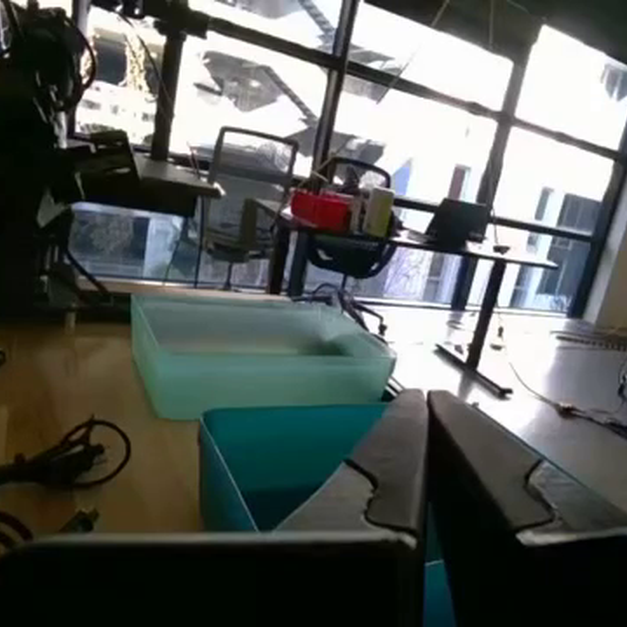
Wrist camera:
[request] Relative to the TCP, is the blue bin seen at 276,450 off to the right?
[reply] no
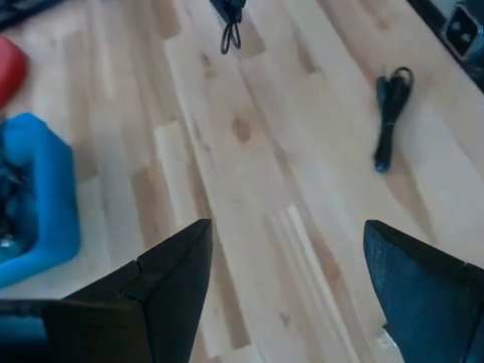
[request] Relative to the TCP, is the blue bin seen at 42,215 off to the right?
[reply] no
